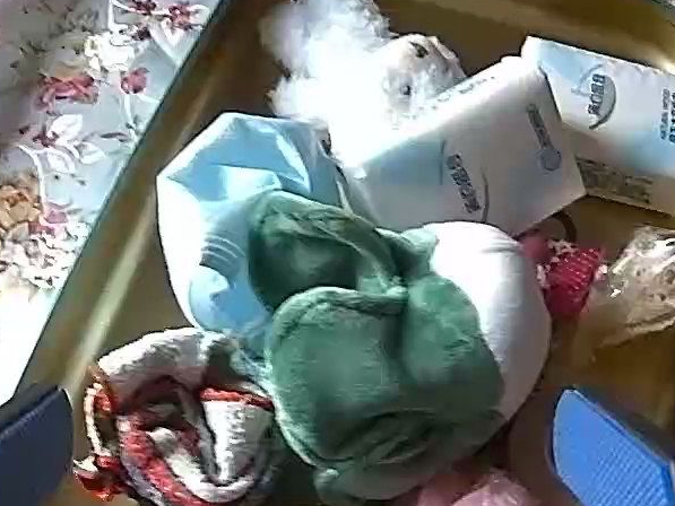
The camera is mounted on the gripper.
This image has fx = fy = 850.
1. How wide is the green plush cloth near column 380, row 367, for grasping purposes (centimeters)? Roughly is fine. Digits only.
5
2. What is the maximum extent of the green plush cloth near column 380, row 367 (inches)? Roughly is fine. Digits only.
3
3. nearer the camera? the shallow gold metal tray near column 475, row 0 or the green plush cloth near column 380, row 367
green plush cloth
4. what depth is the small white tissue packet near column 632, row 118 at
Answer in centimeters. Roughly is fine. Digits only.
29
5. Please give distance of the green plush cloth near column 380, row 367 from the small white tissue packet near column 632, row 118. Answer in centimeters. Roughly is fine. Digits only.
16
